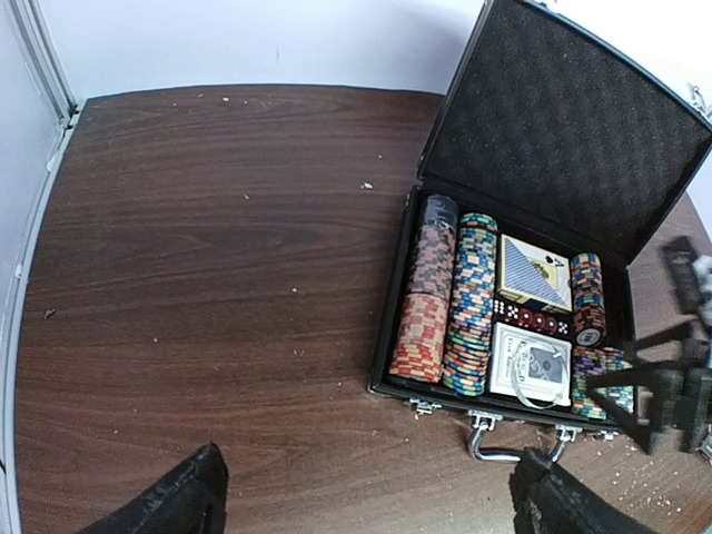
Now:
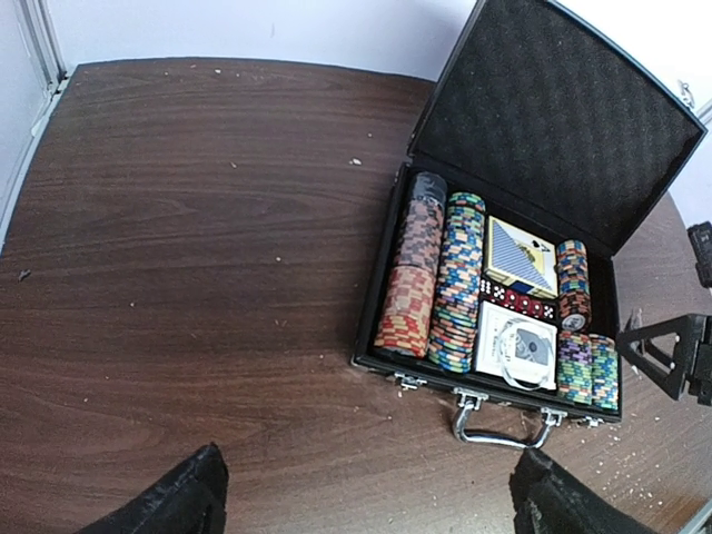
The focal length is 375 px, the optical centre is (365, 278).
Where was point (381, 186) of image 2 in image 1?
[392, 209]
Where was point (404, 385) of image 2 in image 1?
[419, 410]
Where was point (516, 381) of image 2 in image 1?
[530, 400]
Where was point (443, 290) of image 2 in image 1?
[456, 315]
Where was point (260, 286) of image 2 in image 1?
[278, 317]
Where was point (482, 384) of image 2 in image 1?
[495, 406]
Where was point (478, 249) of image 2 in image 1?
[491, 271]
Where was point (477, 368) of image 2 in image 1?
[491, 390]
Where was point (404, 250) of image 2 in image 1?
[416, 278]
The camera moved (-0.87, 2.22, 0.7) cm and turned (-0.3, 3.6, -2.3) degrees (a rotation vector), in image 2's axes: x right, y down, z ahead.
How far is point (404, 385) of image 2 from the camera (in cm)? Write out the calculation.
Same point in image 1: (419, 410)
Lens distortion: too large to triangulate
Estimated depth ≈ 27.1 cm
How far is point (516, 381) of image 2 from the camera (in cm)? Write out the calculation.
Same point in image 1: (530, 400)
Lens distortion: too large to triangulate
Estimated depth ≈ 30.0 cm
